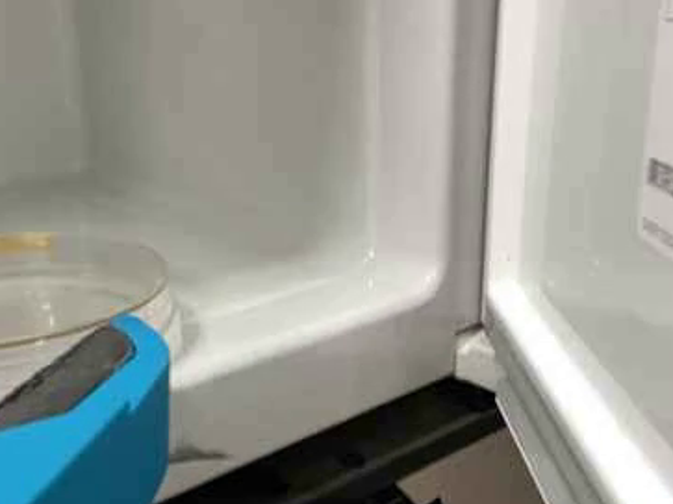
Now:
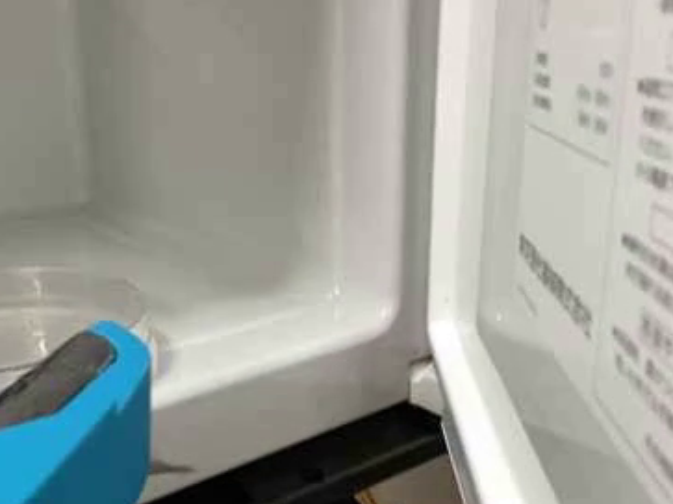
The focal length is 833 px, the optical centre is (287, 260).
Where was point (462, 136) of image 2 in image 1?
[530, 69]
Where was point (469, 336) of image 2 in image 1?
[539, 296]
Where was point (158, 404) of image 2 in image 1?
[188, 383]
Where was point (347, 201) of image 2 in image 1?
[385, 154]
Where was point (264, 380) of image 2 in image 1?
[302, 354]
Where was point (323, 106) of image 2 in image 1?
[356, 48]
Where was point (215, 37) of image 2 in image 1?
out of view
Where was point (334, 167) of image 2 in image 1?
[369, 117]
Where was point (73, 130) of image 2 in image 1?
[69, 92]
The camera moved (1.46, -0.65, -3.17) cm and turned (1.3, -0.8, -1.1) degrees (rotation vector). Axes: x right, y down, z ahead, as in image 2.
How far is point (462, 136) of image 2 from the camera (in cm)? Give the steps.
Match in image 1: (530, 69)
Lens distortion: small
Without the rotation = (530, 69) rotated by (-1.3, 0.8, 1.1) degrees = (545, 93)
Disparity in x = 545 - 462 = 83 px
Pixels from centre = 545 - 287 = 258 px
Depth = (focal length · move right - pixels from centre · move ahead) / disparity = (833 · 1.46 - 258 · (-3.17)) / 83 = (1216.18 - (-817.86)) / 83 = 2034.04 / 83 = 24.5 cm
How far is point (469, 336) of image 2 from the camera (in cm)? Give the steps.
Match in image 1: (539, 296)
Lens distortion: small
Without the rotation = (539, 296) rotated by (-1.3, 0.8, 1.1) degrees = (551, 320)
Disparity in x = 551 - 469 = 82 px
Pixels from centre = 551 - 287 = 264 px
Depth = (focal length · move right - pixels from centre · move ahead) / disparity = (833 · 1.46 - 264 · (-3.17)) / 82 = (1216.18 - (-836.88)) / 82 = 2053.06 / 82 = 25.0 cm
